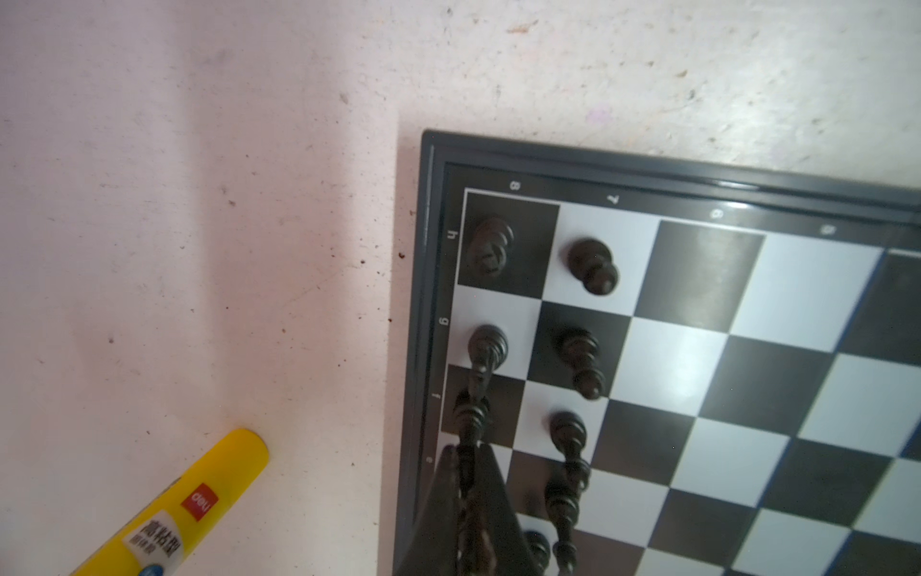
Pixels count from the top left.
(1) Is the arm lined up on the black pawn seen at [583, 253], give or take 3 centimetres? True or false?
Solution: false
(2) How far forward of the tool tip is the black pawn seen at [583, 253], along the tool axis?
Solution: The black pawn seen at [583, 253] is 2.5 centimetres ahead.
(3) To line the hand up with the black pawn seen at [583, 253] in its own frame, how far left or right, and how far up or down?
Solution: In the end effector's frame, pointing the fingers straight at the black pawn seen at [583, 253] calls for a shift of 3.6 centimetres right and 5.3 centimetres up.
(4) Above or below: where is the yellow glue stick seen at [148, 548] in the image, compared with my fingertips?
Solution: The yellow glue stick seen at [148, 548] appears below the fingertips in the image.
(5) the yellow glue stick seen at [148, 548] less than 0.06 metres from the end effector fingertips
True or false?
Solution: false
